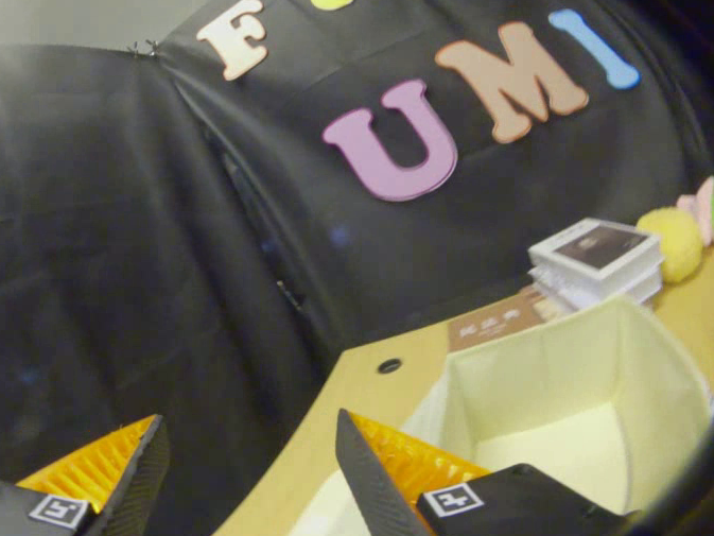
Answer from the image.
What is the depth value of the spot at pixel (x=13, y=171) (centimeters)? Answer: ~45.4 cm
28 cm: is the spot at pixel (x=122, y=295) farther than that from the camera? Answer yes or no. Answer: Yes
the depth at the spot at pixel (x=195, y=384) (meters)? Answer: ~0.696 m
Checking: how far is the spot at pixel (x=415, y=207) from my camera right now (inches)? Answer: ~36.8 in
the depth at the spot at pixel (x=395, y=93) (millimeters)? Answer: ~840 mm
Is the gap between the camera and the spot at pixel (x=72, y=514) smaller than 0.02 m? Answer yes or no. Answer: No
